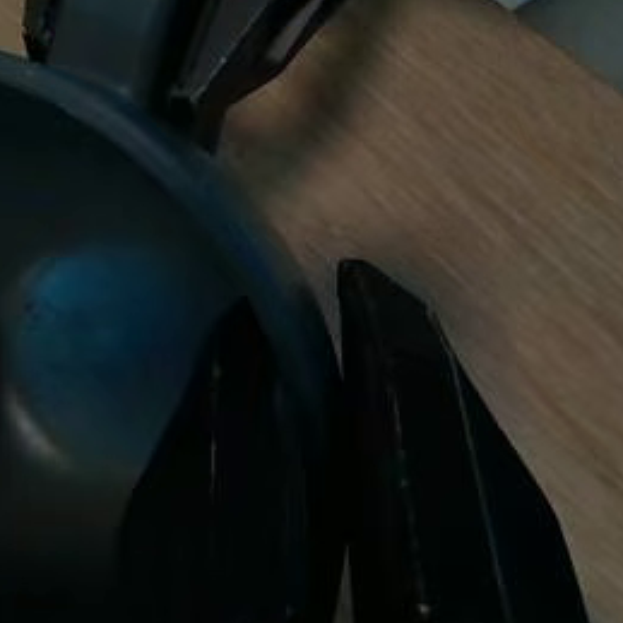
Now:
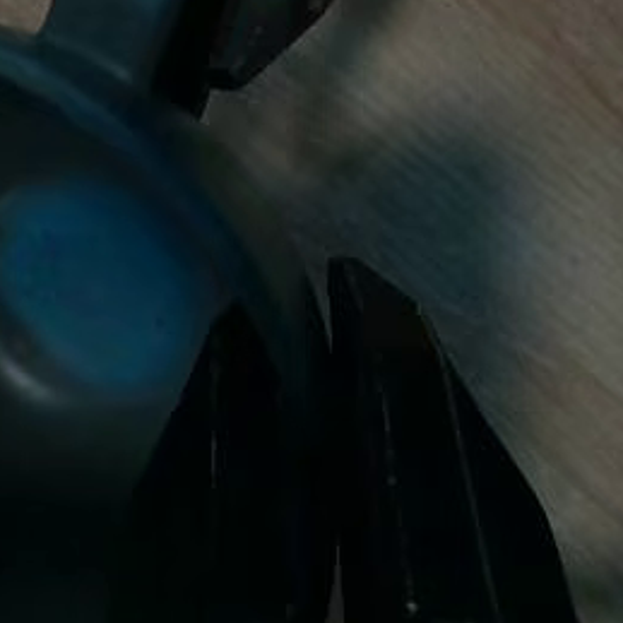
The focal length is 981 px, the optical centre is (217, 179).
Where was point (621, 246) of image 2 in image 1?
[580, 560]
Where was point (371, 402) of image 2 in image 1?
on the gripper
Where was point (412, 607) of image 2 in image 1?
on the gripper
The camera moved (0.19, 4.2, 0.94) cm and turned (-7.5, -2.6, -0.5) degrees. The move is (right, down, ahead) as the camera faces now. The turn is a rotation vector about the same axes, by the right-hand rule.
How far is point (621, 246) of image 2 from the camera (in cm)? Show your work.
Same point in image 1: (580, 560)
Lens distortion: small
With the camera's turn undone = (580, 560) rotated by (7.5, 2.6, 0.5) degrees = (613, 427)
Disparity in y = 427 - 246 = 181 px
Pixels from centre = 427 - 179 = 248 px
Depth = (focal length · move down - pixels from centre · move ahead) / disparity = (981 · 4.2 - 248 · 0.94) / 181 = (4120.2 - 233.12) / 181 = 3887.08 / 181 = 21.5 cm
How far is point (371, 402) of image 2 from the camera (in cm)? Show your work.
Same point in image 1: it moves with the camera, so can't triangulate
Estimated depth ≈ 7.8 cm
